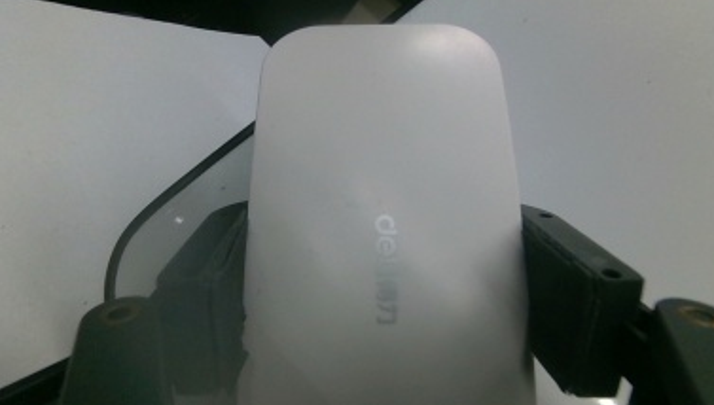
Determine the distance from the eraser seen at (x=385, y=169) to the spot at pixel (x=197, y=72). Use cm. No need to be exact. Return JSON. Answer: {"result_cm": 23}
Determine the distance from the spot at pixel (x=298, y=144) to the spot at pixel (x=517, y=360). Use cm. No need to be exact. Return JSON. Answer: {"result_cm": 6}
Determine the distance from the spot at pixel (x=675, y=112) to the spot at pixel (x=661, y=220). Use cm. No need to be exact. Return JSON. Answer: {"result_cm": 3}
